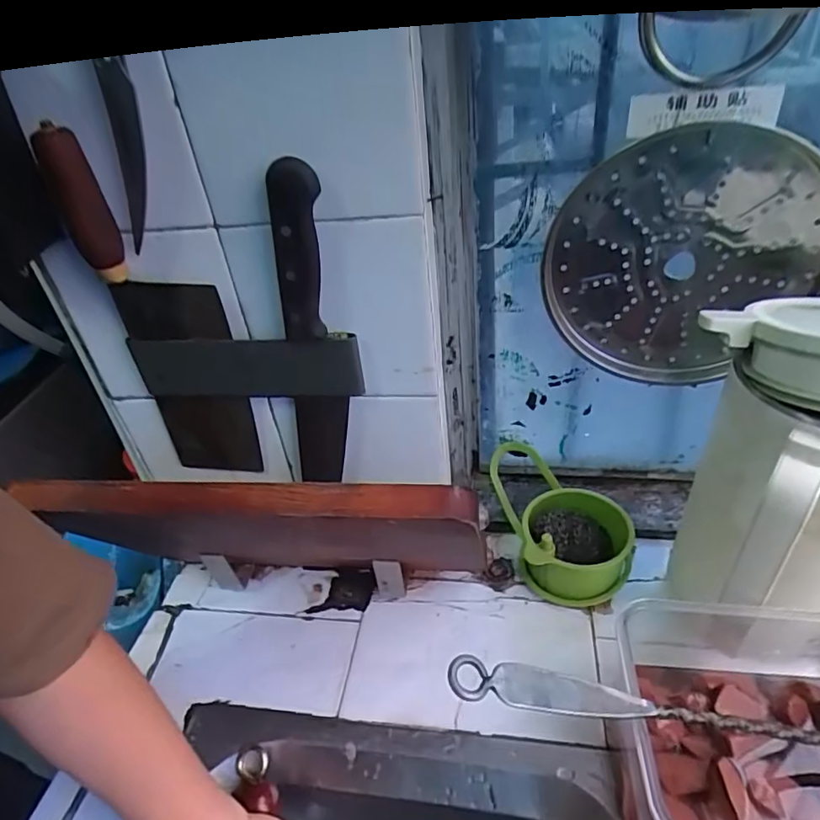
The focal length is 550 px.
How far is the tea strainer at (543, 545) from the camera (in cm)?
57.1
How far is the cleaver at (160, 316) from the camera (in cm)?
43.8
